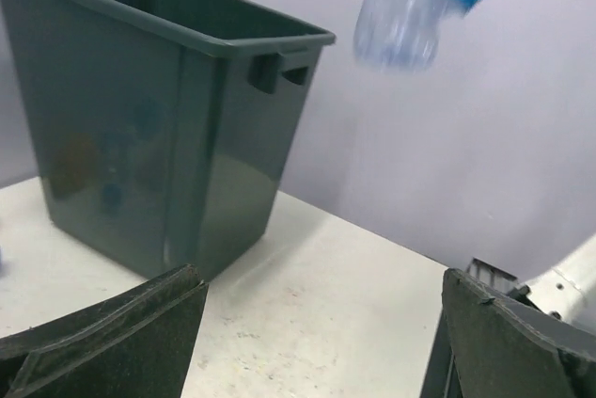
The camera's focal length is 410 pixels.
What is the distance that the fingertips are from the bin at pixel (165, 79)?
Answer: Roughly 31.5 centimetres
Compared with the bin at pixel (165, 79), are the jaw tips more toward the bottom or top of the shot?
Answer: Bottom
